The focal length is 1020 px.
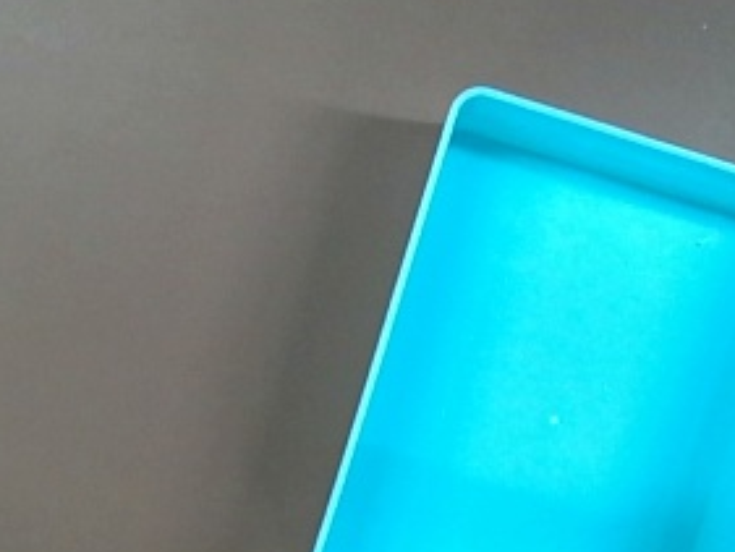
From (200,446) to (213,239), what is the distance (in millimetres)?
123

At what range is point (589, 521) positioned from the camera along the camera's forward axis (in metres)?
0.607

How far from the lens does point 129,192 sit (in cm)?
58.7

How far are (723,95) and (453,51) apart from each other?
6.20 inches

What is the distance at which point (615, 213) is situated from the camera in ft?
1.956

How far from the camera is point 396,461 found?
601 millimetres

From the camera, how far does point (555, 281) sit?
1.960 ft

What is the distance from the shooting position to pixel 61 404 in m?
0.593

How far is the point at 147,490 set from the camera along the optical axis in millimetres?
599

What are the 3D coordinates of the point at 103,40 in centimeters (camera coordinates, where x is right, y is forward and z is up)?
(-15.1, 58.0, 13.3)

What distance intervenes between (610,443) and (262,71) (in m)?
0.299

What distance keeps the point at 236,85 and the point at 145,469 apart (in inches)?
9.16

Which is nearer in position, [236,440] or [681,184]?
[681,184]

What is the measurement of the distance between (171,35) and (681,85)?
0.962ft

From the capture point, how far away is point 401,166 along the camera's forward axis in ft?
1.941

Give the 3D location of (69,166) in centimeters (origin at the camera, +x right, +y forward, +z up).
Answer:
(-17.3, 58.4, 6.3)

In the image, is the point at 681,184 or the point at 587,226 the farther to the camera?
the point at 587,226

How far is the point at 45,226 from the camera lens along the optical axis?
586 millimetres

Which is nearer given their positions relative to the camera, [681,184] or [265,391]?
[681,184]

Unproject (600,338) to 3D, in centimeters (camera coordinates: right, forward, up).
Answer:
(13.7, 60.1, -3.8)

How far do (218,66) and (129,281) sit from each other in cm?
13.4
